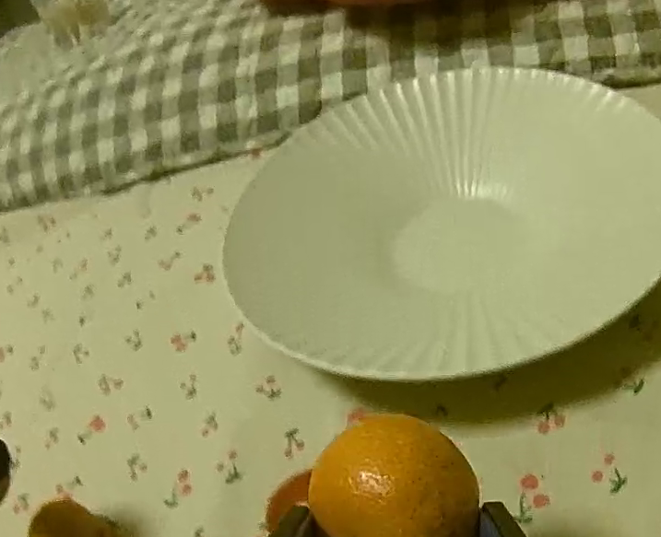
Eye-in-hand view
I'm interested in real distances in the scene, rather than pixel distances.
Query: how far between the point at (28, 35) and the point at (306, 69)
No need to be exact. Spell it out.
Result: seventy centimetres
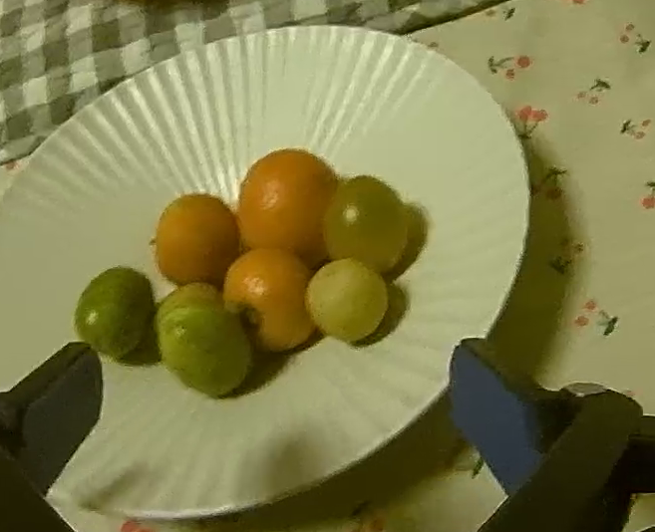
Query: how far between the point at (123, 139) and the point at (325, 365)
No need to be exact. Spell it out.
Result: fifteen centimetres
